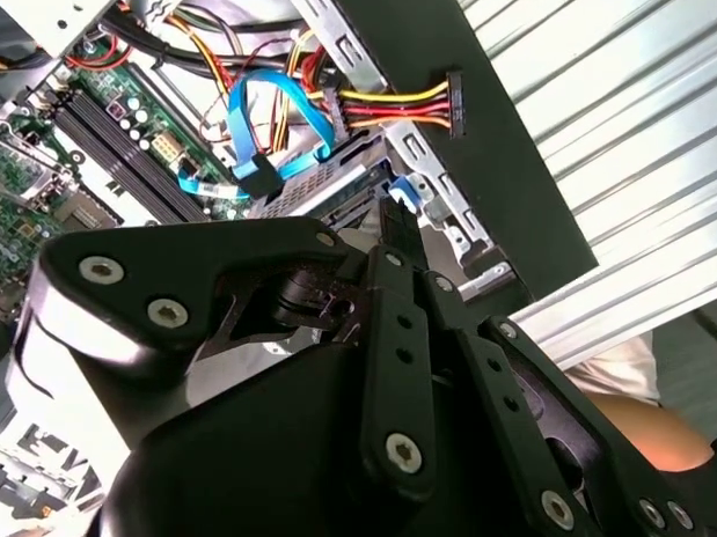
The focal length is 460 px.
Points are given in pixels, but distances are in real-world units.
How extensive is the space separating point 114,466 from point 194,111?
1.089 feet

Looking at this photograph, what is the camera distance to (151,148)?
35.3 centimetres

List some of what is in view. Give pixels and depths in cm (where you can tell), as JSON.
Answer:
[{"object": "thin blue cable", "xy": [238, 124]}, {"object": "red-yellow-black power connector", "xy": [453, 103], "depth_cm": 17.3}]

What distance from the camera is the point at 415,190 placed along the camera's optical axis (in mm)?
223

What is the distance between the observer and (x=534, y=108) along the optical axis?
0.363m

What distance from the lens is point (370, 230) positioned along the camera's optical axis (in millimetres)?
153

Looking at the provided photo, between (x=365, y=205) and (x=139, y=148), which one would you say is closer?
(x=365, y=205)

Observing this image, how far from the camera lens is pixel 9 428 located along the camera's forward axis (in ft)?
1.214

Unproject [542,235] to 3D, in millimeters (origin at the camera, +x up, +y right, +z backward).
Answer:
(16, 89, -220)

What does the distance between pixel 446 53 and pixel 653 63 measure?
0.265m

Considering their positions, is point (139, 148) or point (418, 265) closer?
point (418, 265)

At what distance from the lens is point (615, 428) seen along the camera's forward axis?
0.331 ft

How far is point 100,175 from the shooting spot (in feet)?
1.207

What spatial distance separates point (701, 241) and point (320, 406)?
1.591 ft

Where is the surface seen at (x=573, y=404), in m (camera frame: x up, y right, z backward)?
(-0.031, 0.049, -0.104)

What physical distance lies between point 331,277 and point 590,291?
0.420 m

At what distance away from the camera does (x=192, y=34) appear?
0.271m

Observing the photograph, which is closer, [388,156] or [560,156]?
[388,156]
